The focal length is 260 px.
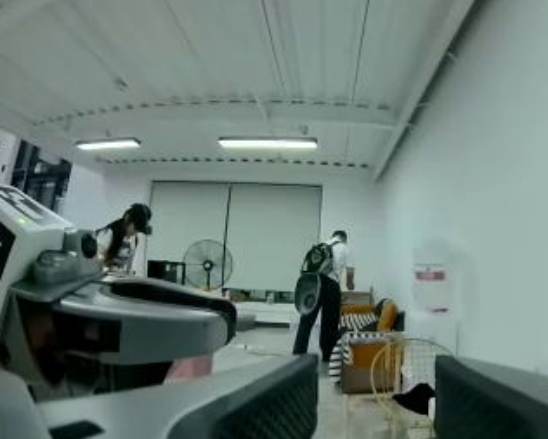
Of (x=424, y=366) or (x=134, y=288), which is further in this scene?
(x=424, y=366)

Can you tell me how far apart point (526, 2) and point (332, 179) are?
12.604 feet

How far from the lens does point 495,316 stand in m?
0.90

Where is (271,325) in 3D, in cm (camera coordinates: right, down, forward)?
(-11.1, 184.0, 454.7)

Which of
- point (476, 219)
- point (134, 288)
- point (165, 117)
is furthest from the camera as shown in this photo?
point (165, 117)

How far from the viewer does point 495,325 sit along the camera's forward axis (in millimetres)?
888

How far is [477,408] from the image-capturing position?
5.0cm

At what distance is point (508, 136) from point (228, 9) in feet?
6.89

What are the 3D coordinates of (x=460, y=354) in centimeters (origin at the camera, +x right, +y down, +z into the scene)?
(105.2, 83.8, 117.9)

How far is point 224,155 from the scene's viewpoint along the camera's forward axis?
186.75 inches

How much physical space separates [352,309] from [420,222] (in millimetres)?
1970

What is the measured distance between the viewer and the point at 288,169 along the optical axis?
467.9 cm

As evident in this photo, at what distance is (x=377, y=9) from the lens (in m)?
1.50

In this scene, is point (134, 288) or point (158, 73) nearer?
point (134, 288)

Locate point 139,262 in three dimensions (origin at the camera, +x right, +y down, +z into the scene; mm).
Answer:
(-2524, 768, 4991)

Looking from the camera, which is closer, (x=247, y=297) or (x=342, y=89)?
(x=342, y=89)

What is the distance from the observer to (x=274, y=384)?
0.07 m

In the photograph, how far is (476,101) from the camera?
1.20m

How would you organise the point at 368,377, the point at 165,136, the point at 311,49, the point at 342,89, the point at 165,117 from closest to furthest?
1. the point at 368,377
2. the point at 311,49
3. the point at 342,89
4. the point at 165,117
5. the point at 165,136

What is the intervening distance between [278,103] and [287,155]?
151.6 centimetres

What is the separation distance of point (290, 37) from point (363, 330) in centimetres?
320.0

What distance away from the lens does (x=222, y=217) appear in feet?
16.02

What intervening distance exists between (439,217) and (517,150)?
0.96 m
